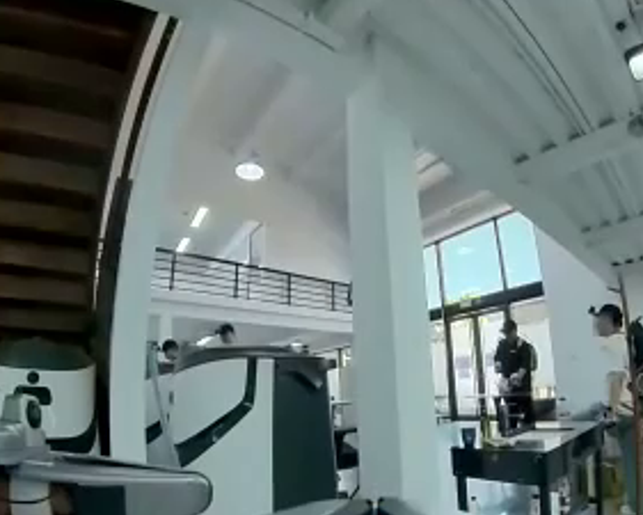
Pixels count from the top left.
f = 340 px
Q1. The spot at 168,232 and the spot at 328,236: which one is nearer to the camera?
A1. The spot at 168,232.

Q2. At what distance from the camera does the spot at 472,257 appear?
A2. Approx. 7.30 metres.

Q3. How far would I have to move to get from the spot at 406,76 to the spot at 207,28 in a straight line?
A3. Approx. 1.02 metres.

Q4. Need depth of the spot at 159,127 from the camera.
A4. Approx. 1.17 metres.

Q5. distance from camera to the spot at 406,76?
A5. Approx. 1.82 metres.

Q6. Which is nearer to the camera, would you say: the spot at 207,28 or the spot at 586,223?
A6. The spot at 207,28.

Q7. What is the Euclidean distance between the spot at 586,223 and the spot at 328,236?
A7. Approx. 5.62 metres.

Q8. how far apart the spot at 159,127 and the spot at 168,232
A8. Approx. 5.94 metres.

